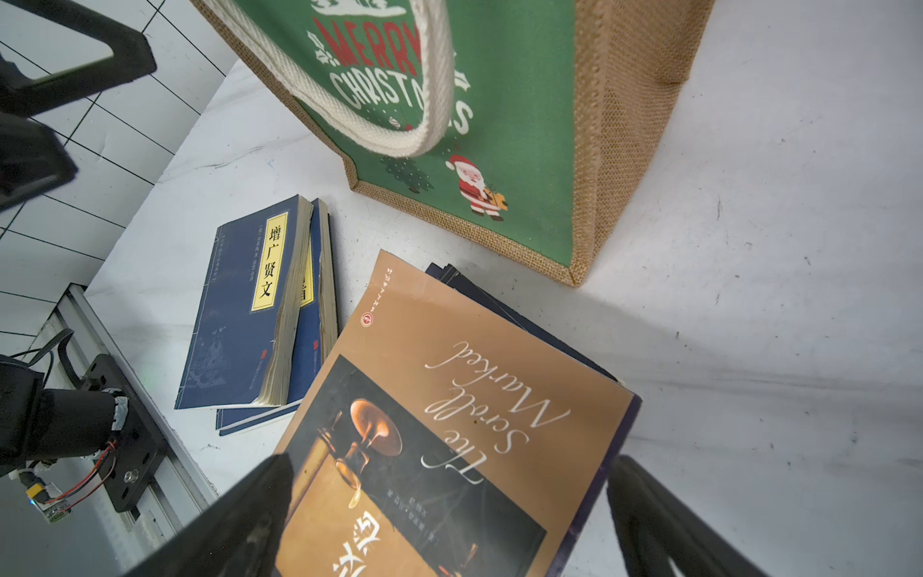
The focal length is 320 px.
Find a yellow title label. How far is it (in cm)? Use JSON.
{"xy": [274, 239], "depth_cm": 31.6}
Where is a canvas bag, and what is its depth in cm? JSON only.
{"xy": [492, 113], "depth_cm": 15.7}
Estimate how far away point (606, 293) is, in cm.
22.5
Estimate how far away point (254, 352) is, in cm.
27.6
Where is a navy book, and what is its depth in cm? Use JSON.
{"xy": [238, 361], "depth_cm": 28.0}
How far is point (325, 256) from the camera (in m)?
0.31
